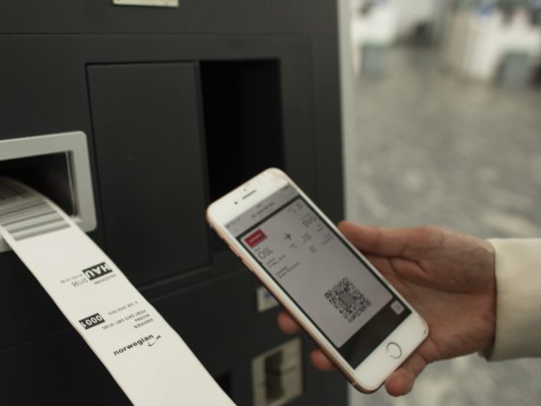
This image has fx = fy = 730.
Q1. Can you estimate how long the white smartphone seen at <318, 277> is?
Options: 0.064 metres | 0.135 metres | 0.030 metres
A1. 0.135 metres

